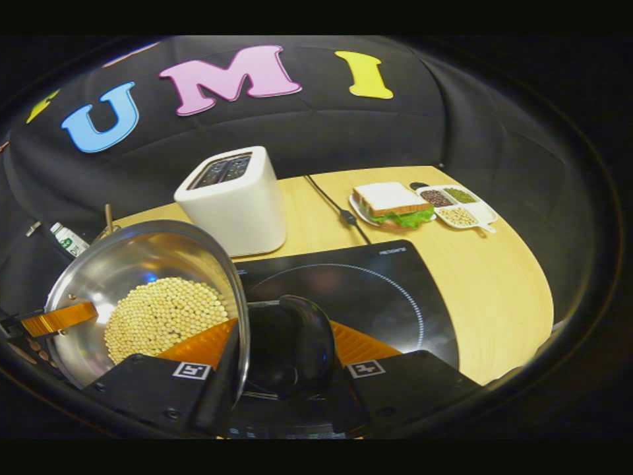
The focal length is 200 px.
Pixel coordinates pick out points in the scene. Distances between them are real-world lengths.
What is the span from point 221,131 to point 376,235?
564 millimetres

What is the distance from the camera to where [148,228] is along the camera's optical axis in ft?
0.51

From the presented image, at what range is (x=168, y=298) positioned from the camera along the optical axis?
16.0cm

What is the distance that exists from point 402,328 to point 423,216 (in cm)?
24.2

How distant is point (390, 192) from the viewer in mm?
347

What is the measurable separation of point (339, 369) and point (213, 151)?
70.1 centimetres

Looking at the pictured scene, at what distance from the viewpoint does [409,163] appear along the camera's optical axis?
28.07 inches

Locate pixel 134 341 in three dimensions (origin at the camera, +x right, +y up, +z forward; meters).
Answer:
(-0.185, -0.124, 0.109)

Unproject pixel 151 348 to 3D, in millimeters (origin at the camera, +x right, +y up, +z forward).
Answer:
(-156, -123, 111)

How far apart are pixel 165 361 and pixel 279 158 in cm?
66.5

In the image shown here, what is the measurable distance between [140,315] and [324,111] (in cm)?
71.2

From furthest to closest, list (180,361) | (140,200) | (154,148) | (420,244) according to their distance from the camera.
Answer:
(140,200), (154,148), (420,244), (180,361)

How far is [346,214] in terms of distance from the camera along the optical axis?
0.34 m

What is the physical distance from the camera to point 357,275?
21.2 cm

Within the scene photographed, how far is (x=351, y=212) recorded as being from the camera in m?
0.38

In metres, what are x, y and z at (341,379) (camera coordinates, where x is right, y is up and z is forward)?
(0.015, -0.067, 0.063)

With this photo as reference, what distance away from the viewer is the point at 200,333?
0.310ft

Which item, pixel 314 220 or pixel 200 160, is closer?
pixel 314 220

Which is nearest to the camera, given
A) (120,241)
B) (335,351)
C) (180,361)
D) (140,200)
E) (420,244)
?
(180,361)

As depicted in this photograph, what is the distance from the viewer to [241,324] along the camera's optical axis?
9.8 centimetres

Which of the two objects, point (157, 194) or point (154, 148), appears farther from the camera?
point (157, 194)

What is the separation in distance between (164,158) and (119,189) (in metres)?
0.29

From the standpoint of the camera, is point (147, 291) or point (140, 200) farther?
point (140, 200)
